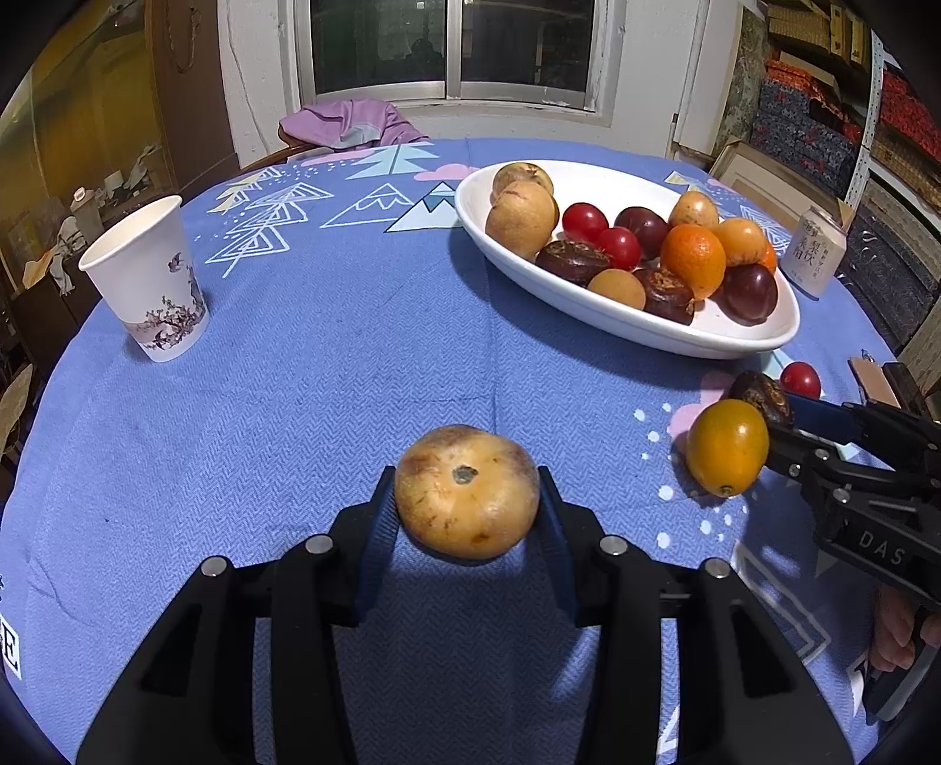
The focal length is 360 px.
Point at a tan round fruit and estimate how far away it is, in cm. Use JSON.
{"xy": [465, 484], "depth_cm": 9.8}
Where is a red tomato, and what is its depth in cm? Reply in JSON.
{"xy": [583, 221], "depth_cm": 20.8}
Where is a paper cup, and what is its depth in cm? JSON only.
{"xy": [162, 290], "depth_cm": 13.8}
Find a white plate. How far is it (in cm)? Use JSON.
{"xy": [713, 336], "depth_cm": 12.7}
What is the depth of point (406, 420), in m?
0.14
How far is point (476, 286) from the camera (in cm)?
20.3
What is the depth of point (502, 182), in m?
0.23
